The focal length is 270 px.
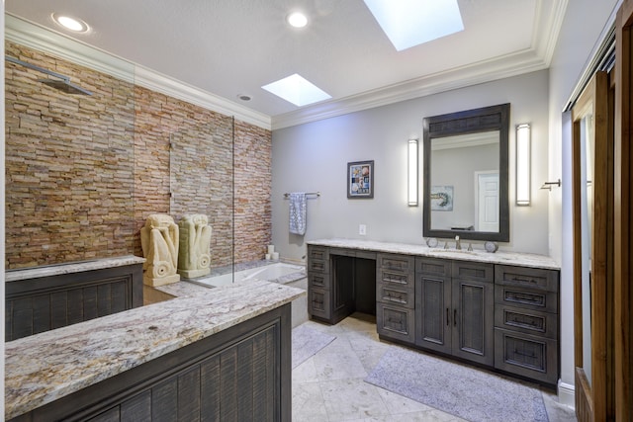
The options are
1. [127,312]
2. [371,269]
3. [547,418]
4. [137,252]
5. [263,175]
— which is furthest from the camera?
[263,175]

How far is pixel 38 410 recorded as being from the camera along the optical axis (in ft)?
1.80

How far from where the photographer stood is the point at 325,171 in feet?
12.6

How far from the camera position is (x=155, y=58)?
2.61 m

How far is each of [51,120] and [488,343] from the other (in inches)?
136

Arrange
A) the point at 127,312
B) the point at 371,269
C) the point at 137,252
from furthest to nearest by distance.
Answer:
the point at 371,269, the point at 137,252, the point at 127,312

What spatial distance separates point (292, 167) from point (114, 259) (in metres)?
2.65

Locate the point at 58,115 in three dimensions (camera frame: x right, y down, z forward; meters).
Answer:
(-1.64, -0.61, 1.75)

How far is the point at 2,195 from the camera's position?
20.1 inches

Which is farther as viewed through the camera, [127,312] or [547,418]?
[547,418]

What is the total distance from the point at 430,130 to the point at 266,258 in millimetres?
2883

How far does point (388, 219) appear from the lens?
3289 mm

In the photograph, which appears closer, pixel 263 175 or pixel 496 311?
pixel 496 311

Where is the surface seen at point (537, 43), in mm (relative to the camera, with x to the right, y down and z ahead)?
(1841, -1392, 2289)

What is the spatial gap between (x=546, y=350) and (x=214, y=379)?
7.54 feet

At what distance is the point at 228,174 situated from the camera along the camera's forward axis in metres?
3.19

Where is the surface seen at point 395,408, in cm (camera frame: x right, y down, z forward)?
(53, 134, 186)

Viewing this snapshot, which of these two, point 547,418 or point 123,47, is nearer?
point 547,418

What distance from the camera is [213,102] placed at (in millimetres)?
3541

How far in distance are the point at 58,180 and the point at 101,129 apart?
0.45 metres

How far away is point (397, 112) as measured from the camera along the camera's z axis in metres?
3.22

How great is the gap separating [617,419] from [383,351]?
1.81m

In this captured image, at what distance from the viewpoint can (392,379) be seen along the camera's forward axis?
2.17 meters
